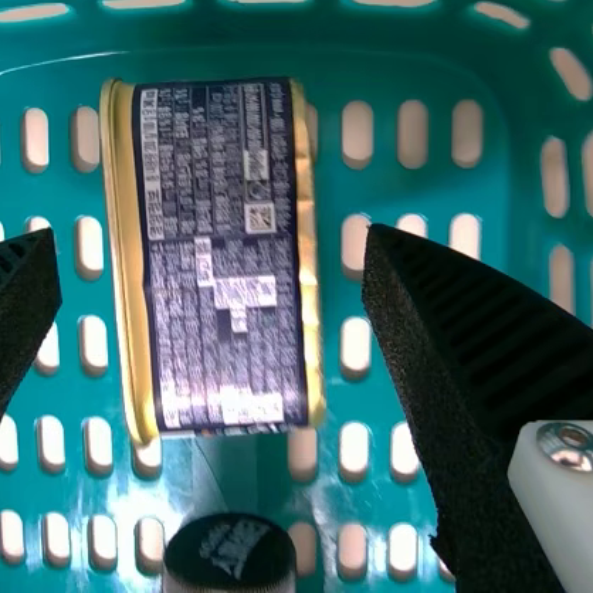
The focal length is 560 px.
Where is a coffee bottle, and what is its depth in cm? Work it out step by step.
Pixel: (229, 558)
Edge pixels: (165, 552), (294, 552)
Size in the image = 294 - 165 = 129 px
Real size ≈ 4.3 cm
Depth = focal length × real size / size in the image = 560 × 4.3 / 129 = 18.7 cm
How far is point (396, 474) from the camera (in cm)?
19.2
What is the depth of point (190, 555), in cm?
18.2
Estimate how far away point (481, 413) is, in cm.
7.8
